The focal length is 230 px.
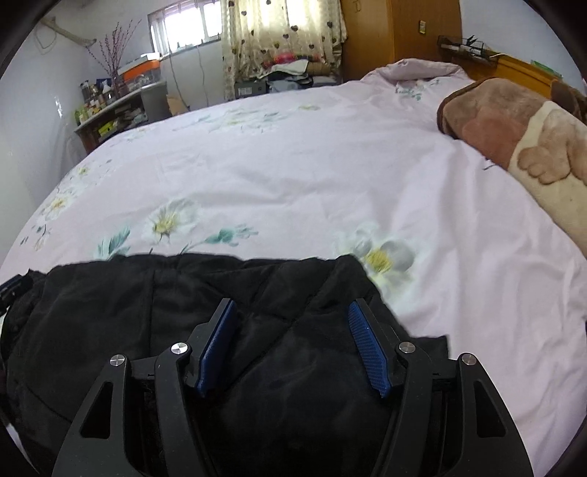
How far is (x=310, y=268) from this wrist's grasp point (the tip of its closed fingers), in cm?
2.9

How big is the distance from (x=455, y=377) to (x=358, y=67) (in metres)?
1.604

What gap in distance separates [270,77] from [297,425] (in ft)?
5.203

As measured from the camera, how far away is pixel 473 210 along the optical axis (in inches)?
8.58

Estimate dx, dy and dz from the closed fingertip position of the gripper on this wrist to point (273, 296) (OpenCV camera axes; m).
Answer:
(-0.012, -0.006, 0.008)

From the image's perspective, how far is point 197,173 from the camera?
0.359 metres

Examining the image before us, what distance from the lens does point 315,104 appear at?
0.606 m

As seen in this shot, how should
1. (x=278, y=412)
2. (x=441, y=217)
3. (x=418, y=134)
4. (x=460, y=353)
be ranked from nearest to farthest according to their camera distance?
(x=278, y=412) → (x=460, y=353) → (x=441, y=217) → (x=418, y=134)

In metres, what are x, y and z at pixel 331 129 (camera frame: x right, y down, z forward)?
(0.080, -0.242, 0.416)

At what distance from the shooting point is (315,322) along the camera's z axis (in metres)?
0.125

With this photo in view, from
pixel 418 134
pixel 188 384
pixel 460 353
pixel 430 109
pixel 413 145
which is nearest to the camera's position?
pixel 188 384

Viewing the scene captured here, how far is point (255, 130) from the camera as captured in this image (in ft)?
1.542

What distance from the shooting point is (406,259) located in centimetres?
19.2

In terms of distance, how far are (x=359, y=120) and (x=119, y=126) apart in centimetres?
163.6

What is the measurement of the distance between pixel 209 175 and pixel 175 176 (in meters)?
0.080

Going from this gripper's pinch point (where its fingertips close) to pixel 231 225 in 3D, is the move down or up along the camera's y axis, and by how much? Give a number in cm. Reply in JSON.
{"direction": "up", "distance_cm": 6.1}

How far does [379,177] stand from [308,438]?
0.983ft

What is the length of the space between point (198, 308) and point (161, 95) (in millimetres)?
1785

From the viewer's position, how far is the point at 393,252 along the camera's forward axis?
20.1 centimetres

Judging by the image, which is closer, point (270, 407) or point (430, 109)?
point (270, 407)

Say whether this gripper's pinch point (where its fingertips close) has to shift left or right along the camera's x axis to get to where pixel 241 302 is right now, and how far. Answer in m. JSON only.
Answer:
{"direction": "left", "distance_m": 0.034}

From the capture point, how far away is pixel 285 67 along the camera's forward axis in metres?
1.086

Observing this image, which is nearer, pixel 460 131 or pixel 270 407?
pixel 270 407

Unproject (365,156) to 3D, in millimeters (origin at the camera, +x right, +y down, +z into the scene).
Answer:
(116, -142, 324)

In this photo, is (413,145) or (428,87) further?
(428,87)

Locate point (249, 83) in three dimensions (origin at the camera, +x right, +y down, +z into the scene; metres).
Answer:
(-0.281, -1.067, 1.179)

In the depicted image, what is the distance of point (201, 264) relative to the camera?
162 mm
